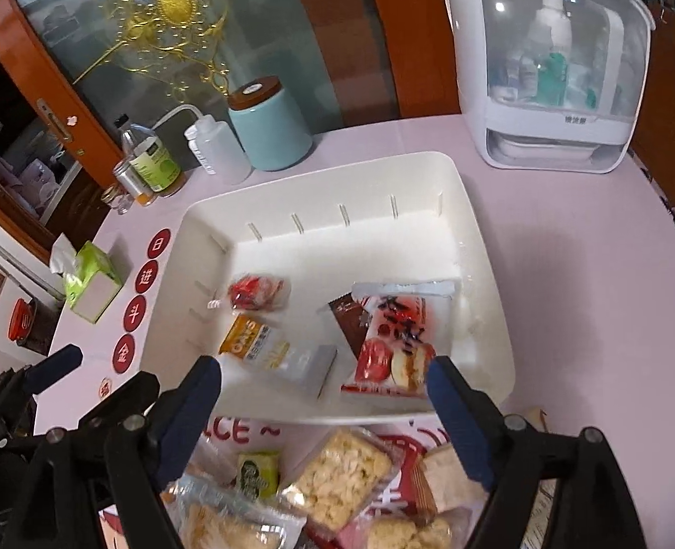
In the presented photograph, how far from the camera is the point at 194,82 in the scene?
443 millimetres

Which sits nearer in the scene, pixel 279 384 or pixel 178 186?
pixel 279 384

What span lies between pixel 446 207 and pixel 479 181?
0.094 metres

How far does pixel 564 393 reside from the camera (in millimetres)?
213

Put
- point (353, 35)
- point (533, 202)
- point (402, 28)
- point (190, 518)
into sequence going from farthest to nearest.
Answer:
1. point (353, 35)
2. point (402, 28)
3. point (533, 202)
4. point (190, 518)

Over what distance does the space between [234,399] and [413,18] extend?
0.570 m

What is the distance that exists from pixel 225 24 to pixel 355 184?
37.0 cm

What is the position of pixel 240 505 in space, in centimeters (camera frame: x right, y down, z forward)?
(-8.0, 19.9, 19.9)

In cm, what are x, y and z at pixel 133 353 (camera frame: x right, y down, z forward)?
(-29.4, 11.4, 36.2)

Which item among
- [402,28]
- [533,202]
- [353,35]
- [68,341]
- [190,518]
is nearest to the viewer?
[190,518]

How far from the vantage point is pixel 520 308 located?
268mm

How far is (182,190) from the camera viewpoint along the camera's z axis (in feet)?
1.777

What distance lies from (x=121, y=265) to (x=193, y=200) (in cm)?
18.9

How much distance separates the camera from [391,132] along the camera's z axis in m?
0.462

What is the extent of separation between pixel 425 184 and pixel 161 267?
407 mm

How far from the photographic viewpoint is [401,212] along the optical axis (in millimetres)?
356

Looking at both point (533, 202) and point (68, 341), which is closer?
point (533, 202)

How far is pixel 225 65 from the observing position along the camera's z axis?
0.417 m

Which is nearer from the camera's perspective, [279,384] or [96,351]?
[279,384]

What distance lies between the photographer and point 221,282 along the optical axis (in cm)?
37.9

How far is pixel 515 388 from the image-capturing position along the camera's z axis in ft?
0.762

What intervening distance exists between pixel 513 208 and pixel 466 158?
0.111 meters

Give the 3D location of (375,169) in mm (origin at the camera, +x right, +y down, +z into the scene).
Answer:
(40, -109, 307)
